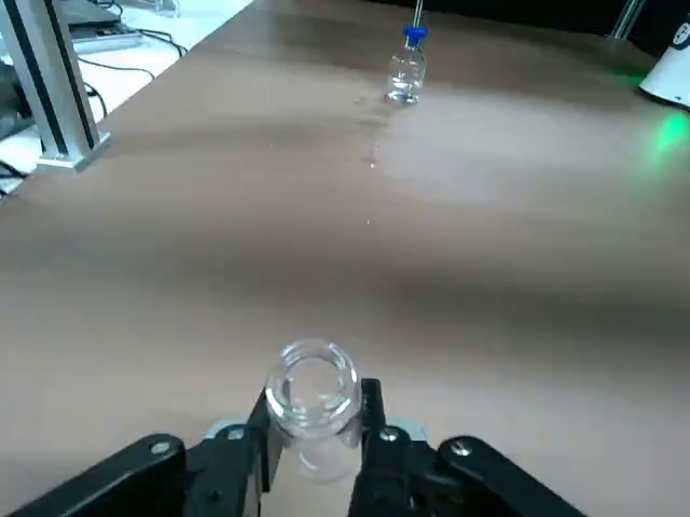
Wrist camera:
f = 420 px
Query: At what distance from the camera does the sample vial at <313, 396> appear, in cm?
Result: 14.2
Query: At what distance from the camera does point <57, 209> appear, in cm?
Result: 38.5
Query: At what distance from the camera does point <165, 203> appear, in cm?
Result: 41.0
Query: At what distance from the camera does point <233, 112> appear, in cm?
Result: 59.1
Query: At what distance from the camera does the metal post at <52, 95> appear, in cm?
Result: 39.6
